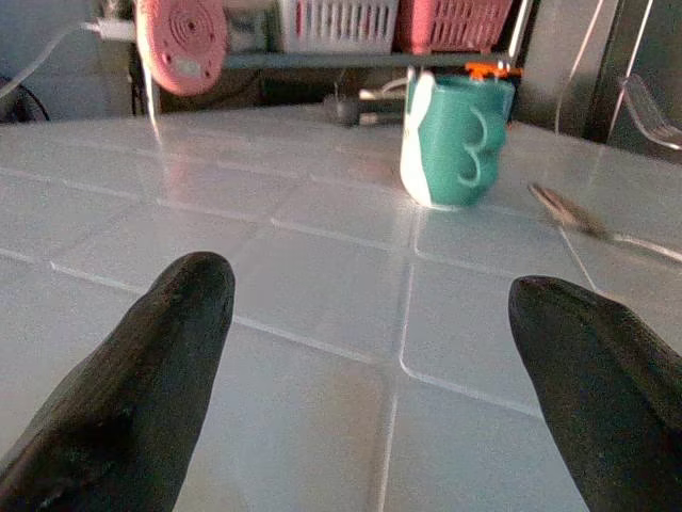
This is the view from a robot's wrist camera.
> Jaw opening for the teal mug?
About 76 mm
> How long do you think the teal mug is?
About 114 mm
